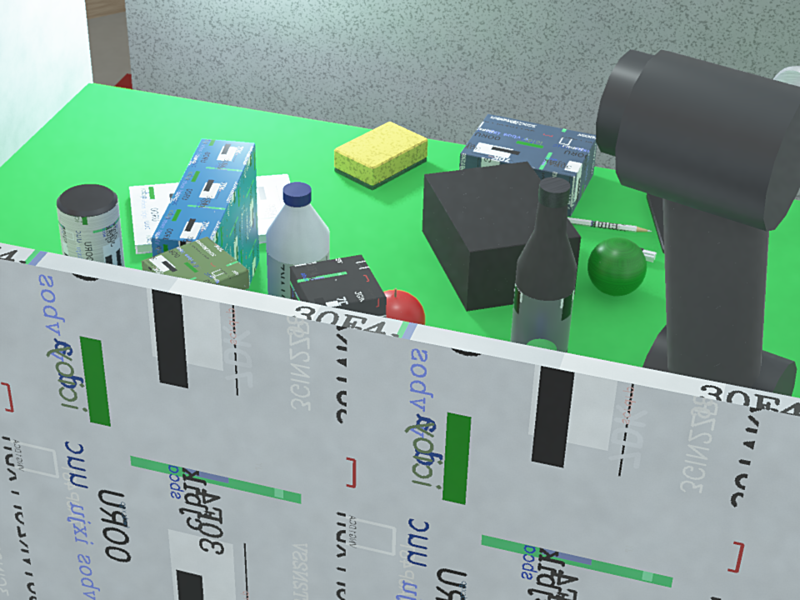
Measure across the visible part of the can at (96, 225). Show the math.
Physical size ≈ 6.4 cm
Edges: (59, 229), (120, 223)
Apparent size = √((120 − 59)² + (229 − 223)²) = 61 px
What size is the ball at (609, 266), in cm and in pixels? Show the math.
Physical size ≈ 6.5 cm
Edges: (587, 266), (646, 266)
Apparent size = 646 − 587 = 59 px
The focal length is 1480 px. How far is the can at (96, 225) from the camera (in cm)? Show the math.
Depth = focal length × physical size ÷ apparent size = 1480 × 6.4 ÷ 61 = 155.3 cm
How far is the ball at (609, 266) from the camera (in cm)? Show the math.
Depth = focal length × physical size ÷ apparent size = 1480 × 6.5 ÷ 59 = 163.1 cm
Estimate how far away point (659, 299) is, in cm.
167.7
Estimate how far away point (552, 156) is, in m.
1.824
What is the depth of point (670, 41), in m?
1.980
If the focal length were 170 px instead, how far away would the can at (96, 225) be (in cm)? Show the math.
Depth = focal length × physical size ÷ apparent size = 170 × 6.4 ÷ 61 = 17.8 cm
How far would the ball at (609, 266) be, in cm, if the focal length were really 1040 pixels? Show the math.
Depth = focal length × physical size ÷ apparent size = 1040 × 6.5 ÷ 59 = 114.6 cm
